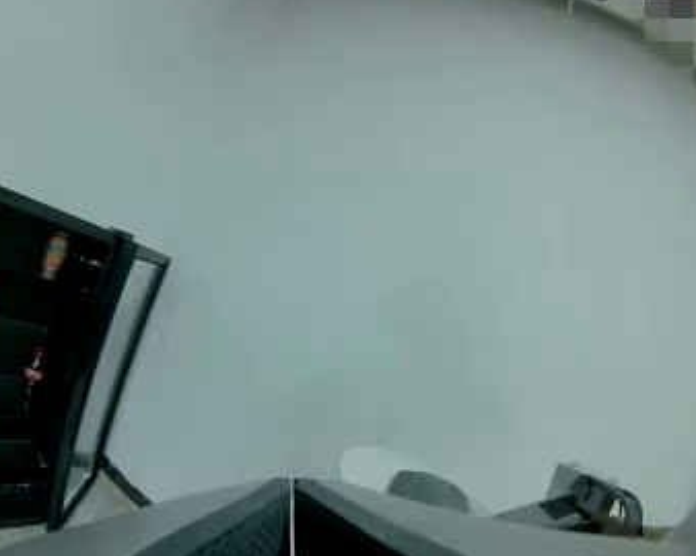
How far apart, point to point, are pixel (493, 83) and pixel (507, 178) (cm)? Just about 38.0 centimeters.
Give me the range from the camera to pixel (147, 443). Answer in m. Roughly 0.913 meters.
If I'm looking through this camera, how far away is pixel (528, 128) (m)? About 0.942 meters from the camera.
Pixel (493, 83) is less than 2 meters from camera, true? Yes
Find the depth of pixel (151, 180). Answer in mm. Depth: 1105 millimeters.
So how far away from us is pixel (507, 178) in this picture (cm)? Roughly 91.9 centimeters from the viewpoint.
